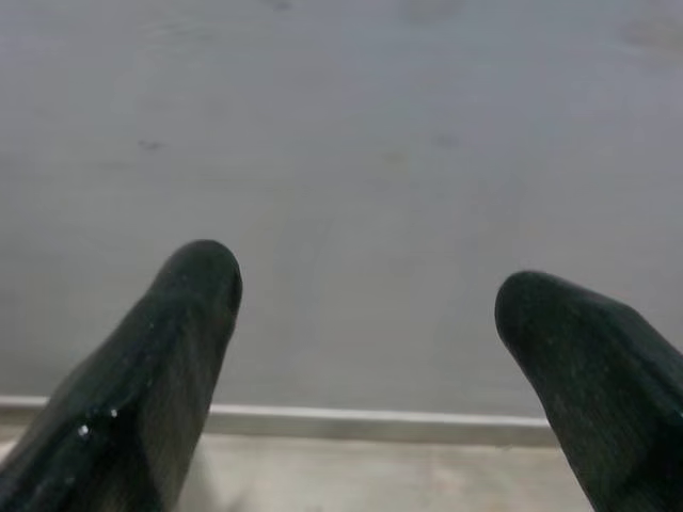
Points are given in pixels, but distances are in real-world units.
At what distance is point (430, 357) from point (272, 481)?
1.273 feet

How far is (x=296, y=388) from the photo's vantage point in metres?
0.841

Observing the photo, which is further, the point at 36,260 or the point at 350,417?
the point at 350,417

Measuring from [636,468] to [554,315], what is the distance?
1.11 inches

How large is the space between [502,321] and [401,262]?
2.001ft

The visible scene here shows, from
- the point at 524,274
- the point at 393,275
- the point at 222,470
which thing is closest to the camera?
the point at 524,274

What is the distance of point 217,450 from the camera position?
34.62 inches

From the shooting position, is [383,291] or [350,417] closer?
[383,291]

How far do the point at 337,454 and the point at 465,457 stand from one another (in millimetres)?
269

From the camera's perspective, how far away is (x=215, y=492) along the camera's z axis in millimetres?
814

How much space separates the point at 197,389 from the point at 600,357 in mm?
66

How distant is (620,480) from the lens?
6.6 cm

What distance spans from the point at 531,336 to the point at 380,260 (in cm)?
62.0

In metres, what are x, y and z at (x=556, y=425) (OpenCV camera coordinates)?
(0.040, 0.032, 0.082)

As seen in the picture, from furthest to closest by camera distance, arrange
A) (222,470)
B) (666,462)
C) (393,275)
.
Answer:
(222,470) > (393,275) > (666,462)

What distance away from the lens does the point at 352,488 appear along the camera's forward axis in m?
0.841

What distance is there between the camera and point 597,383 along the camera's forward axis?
0.070 m

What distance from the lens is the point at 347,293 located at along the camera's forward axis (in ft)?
2.407

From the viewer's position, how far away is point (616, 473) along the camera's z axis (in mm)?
66

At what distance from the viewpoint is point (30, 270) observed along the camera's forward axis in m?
0.759

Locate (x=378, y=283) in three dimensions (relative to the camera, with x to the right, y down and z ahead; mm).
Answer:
(59, 46, 727)

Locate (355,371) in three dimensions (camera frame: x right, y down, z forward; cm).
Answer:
(2.5, 21.7, 81.6)

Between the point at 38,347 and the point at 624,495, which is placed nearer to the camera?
the point at 624,495
